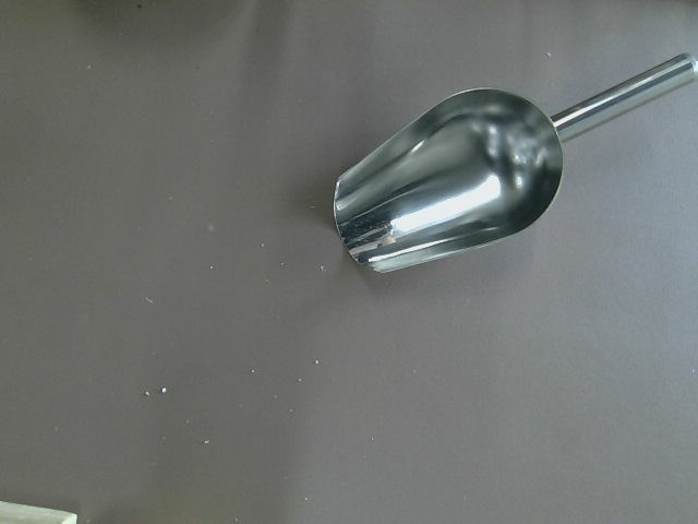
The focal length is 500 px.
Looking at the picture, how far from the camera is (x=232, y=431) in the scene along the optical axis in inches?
12.97

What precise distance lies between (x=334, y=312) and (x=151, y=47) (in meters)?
0.23

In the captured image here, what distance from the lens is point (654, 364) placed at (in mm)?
336

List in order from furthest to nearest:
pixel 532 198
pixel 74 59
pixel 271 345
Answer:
pixel 74 59, pixel 271 345, pixel 532 198

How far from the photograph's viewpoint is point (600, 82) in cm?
36.1

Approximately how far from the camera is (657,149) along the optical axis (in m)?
0.35

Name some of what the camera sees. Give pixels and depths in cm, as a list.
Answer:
- steel scoop (454, 179): 33.2 cm

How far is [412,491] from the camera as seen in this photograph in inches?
12.79

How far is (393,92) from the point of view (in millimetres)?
360

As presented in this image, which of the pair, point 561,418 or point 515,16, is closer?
point 561,418

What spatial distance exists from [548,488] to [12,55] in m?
0.48

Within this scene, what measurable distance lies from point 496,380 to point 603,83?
224 mm

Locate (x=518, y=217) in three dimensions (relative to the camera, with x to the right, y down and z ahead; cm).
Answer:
(10.4, -2.6, 31.2)

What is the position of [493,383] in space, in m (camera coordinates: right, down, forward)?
(0.095, 0.082, 0.334)

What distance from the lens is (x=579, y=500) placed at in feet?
1.06

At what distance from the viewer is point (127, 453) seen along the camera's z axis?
1.074 ft

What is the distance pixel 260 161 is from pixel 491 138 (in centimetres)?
15.7

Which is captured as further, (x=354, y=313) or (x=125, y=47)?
(x=125, y=47)
